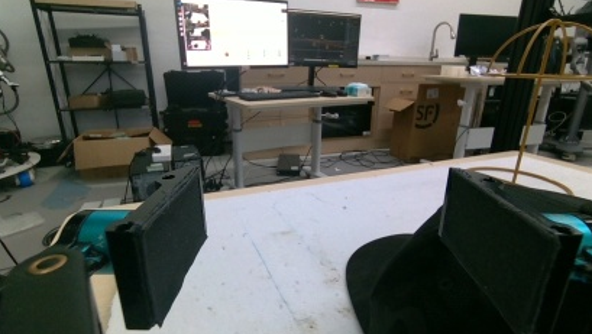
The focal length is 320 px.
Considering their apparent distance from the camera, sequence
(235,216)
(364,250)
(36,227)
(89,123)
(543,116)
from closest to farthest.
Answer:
(364,250), (235,216), (36,227), (543,116), (89,123)

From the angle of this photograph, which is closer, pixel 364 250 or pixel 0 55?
pixel 364 250

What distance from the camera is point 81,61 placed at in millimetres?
2390

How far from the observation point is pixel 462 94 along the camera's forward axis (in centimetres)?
256.6

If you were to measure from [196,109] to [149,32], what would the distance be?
0.784 metres

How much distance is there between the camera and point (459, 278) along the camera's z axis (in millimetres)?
154

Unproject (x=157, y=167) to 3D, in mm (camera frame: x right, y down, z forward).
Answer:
(-647, 0, 1453)

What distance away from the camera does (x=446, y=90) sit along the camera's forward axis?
8.314 feet

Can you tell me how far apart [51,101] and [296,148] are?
82.81 inches

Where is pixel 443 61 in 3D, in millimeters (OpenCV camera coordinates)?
(1386, -992, 2960)

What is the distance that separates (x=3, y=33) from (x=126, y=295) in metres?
3.360

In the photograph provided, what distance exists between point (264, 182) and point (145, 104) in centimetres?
130.7

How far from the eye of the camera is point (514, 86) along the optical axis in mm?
1290

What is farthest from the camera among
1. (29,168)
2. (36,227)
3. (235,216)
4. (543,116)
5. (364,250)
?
(543,116)

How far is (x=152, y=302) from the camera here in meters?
0.067

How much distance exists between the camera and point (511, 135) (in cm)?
134.7

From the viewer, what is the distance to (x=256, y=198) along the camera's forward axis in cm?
46.3

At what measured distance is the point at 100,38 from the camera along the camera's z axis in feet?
8.082

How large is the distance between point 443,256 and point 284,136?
1926 millimetres

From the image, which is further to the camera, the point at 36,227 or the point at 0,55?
the point at 0,55

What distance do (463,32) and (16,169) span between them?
11.906 ft

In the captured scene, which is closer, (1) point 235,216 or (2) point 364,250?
(2) point 364,250

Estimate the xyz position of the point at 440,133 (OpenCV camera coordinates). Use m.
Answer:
(1.216, -0.279, 2.651)
